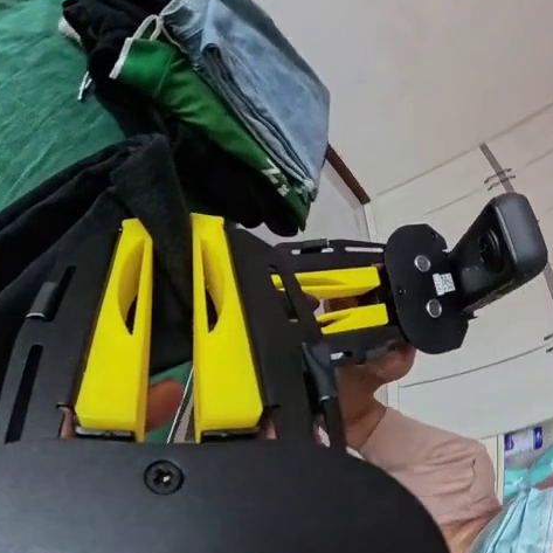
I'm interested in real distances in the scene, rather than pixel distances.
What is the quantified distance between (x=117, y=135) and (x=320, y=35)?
2318 millimetres

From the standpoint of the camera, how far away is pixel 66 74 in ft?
1.468

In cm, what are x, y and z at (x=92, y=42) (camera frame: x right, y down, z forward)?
(-31.9, -43.8, 44.3)

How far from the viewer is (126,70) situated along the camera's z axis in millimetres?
407

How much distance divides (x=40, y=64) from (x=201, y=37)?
12.18 inches

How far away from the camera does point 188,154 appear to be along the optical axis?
0.530 m

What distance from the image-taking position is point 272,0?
1.912m

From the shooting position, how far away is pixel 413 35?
204.2cm

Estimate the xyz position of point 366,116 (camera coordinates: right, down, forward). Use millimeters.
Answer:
(843, -1316, 2643)

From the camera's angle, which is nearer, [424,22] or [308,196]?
[308,196]

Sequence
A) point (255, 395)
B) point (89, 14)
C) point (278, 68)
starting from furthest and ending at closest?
point (278, 68)
point (89, 14)
point (255, 395)

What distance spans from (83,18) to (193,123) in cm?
30.9

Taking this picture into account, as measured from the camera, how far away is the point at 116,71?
0.399 m

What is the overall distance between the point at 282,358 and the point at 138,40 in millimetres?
544

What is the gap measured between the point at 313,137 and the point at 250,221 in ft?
0.831

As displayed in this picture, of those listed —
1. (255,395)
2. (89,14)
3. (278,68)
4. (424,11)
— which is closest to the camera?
(255,395)

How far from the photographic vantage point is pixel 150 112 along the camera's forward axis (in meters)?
0.478

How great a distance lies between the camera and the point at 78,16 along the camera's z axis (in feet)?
1.331

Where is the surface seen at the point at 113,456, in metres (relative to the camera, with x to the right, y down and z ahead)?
(-0.026, 0.033, 0.049)

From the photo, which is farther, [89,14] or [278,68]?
[278,68]

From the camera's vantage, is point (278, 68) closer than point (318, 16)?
Yes

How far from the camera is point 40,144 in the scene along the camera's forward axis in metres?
0.390

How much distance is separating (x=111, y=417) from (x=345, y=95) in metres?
2.938
